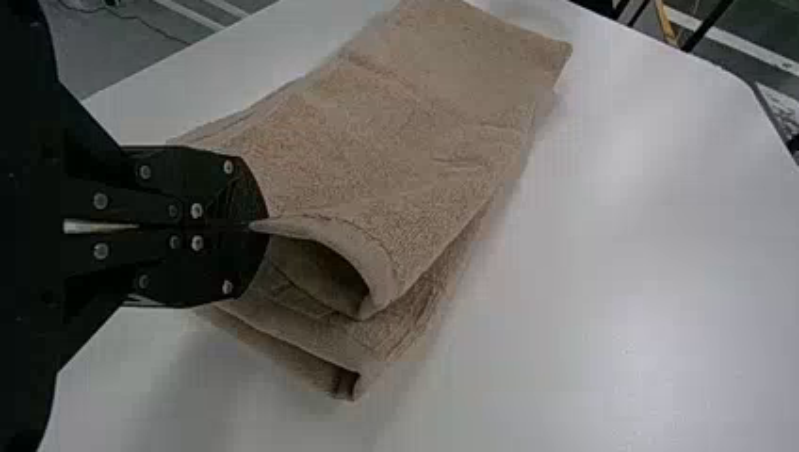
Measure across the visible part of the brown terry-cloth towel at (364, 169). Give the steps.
Real span ~ 17.1 cm
Endpoints: (252, 106), (473, 232)
Span in pixels = sqrt((473 - 252)**2 + (232 - 106)**2) = 254 px
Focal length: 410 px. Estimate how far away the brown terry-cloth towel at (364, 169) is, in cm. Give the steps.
Distance from the camera = focal length * real span / span in pixels = 410 * 17.1 / 254 = 27.6 cm
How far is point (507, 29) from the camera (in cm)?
43.4
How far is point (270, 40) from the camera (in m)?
0.346
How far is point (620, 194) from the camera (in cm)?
34.1
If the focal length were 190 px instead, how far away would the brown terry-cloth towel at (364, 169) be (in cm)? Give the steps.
Distance from the camera = focal length * real span / span in pixels = 190 * 17.1 / 254 = 12.8 cm
